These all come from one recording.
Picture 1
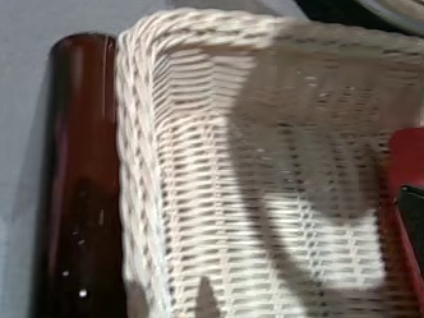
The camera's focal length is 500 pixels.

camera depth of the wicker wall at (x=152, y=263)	17.5 centimeters
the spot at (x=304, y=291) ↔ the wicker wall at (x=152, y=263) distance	10.5 centimeters
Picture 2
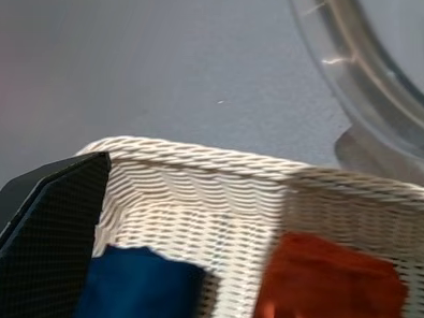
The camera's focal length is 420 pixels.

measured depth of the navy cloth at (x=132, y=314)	27.2 centimeters
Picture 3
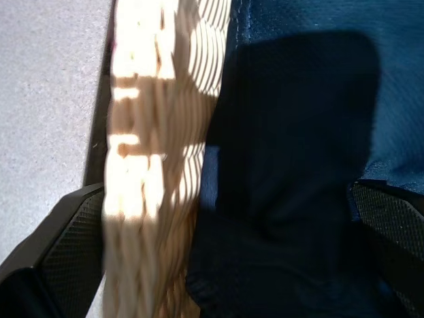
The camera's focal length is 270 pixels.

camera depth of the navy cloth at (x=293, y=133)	10.4 centimeters
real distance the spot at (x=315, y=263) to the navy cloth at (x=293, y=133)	5.0 centimeters
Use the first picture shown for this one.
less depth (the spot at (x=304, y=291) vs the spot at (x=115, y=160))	the spot at (x=115, y=160)
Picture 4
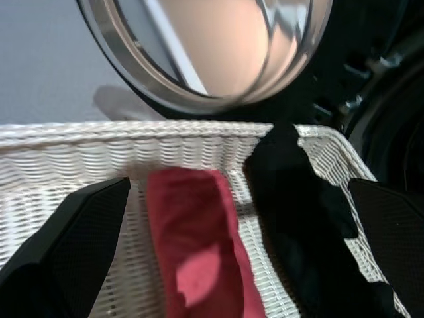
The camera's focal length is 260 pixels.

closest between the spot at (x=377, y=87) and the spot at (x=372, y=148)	the spot at (x=377, y=87)
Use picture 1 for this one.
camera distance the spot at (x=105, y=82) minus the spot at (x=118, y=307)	4.7 centimeters
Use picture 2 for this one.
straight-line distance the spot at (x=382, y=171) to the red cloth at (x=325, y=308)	43.1 centimeters
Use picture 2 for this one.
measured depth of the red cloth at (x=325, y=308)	25.7 centimeters
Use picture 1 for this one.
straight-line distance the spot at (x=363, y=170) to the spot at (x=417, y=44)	7.3 centimeters
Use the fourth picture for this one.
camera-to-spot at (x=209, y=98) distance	31.2 centimeters
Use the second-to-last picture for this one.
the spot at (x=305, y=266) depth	9.9 centimeters
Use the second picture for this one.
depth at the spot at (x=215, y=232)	31.0 centimeters
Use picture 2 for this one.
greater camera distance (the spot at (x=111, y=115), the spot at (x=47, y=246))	the spot at (x=111, y=115)
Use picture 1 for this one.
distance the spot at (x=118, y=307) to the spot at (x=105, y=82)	10.7 centimeters
